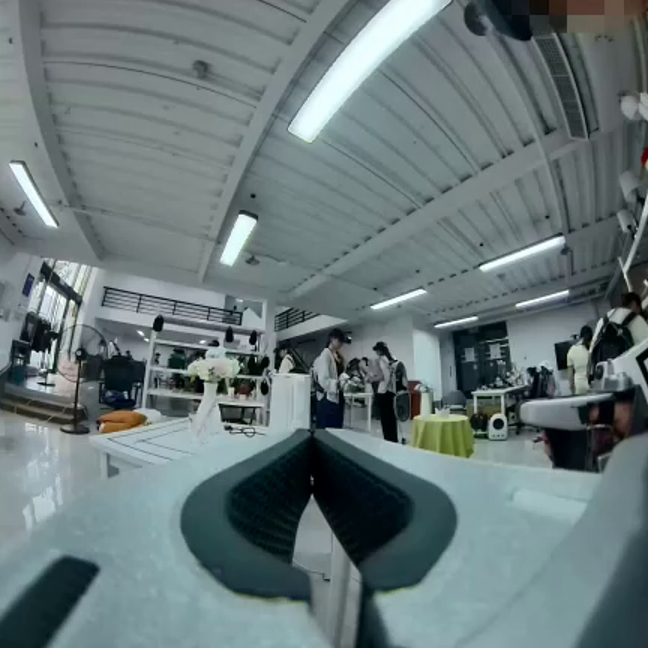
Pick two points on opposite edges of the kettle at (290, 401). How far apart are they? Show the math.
Actual size ≈ 13.4 cm
Edge pixels: (270, 401), (309, 401)
Size in pixels = 309 − 270 = 39 px
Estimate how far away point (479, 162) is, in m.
1.590
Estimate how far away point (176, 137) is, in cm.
147.1
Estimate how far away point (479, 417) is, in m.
3.231
